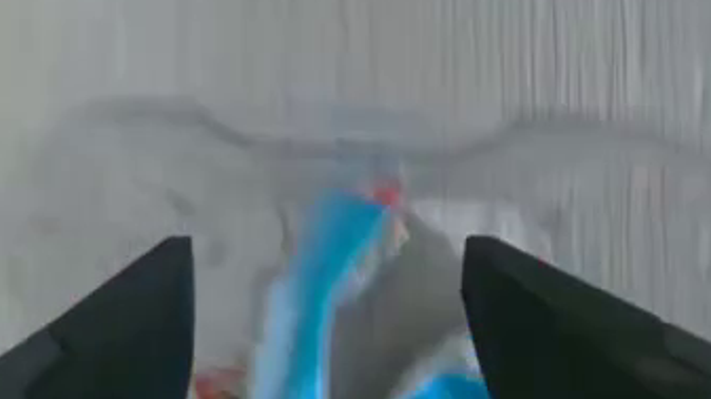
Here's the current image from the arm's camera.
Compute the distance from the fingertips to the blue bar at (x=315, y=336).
roughly 0.107m

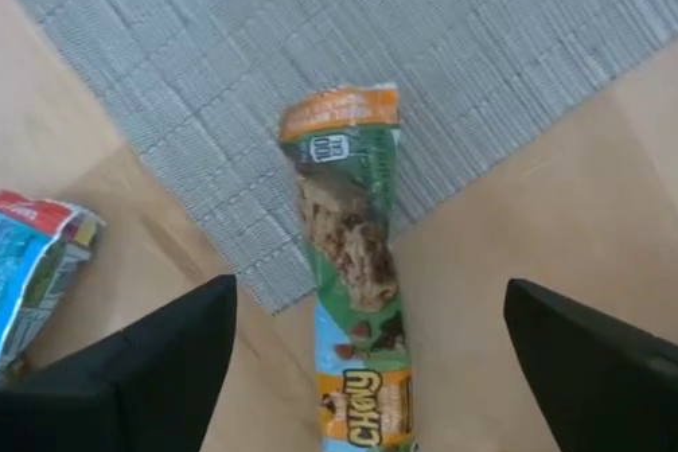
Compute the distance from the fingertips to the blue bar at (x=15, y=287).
roughly 0.113m

